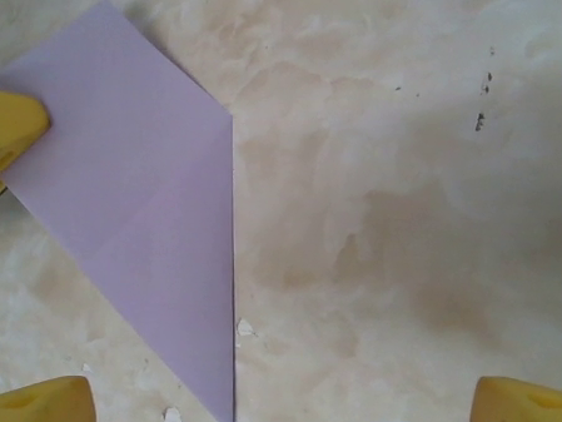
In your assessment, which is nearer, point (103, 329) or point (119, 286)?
point (119, 286)

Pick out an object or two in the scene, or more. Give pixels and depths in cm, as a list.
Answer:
- white flecks [175,421]: 21.7 cm

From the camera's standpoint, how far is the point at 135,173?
232mm

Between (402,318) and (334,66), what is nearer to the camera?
(402,318)

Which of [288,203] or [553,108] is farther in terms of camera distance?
[288,203]

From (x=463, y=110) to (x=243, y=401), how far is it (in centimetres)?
14.1

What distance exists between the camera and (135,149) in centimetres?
23.5

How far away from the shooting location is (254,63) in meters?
0.224

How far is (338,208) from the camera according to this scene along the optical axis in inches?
7.58

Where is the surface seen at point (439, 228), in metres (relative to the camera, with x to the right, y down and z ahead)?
(0.055, 0.006, 0.171)

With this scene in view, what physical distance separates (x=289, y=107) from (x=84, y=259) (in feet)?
0.377

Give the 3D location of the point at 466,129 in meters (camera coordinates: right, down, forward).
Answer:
(0.065, -0.028, 0.172)

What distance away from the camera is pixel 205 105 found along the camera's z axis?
0.235 meters

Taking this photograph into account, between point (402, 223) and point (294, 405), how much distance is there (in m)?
0.081

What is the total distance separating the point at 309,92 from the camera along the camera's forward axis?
0.207 meters

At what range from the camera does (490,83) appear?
170 millimetres

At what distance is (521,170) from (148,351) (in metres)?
0.177

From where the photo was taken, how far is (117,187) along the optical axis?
0.231m
